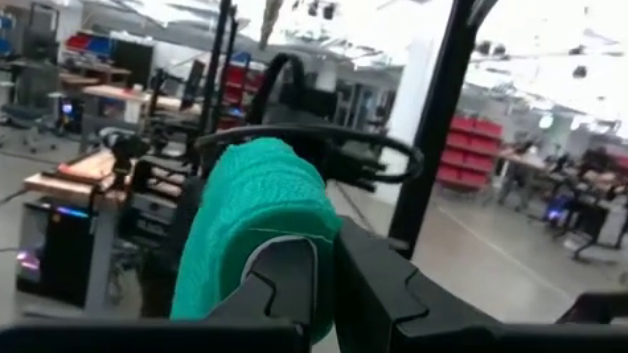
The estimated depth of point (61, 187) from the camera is 179.8 cm.
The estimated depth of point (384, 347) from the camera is 6.3 cm.
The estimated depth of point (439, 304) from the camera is 6.5 cm.
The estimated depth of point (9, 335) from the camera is 3.2 cm.
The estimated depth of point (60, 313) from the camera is 196.6 cm.
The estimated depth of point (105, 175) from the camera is 196.3 cm.
